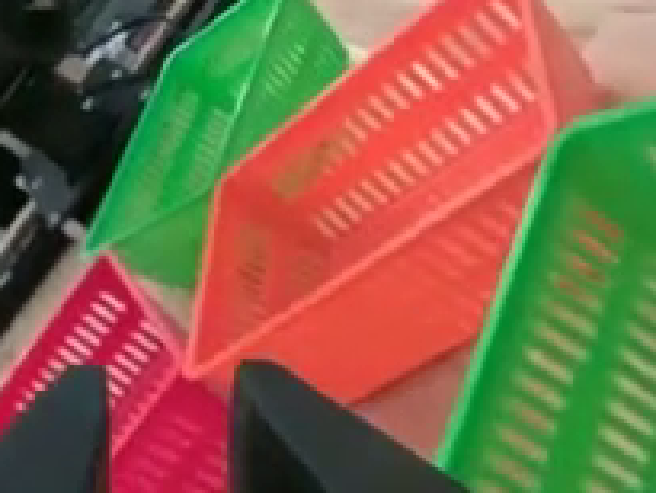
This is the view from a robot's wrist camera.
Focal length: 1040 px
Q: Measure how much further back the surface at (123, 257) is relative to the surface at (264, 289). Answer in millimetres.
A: Around 88 mm.
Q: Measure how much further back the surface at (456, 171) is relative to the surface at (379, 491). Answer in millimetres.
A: Around 336 mm.
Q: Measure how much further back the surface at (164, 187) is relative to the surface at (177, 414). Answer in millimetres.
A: Around 186 mm.
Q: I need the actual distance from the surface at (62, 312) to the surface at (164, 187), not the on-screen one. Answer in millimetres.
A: Around 113 mm.
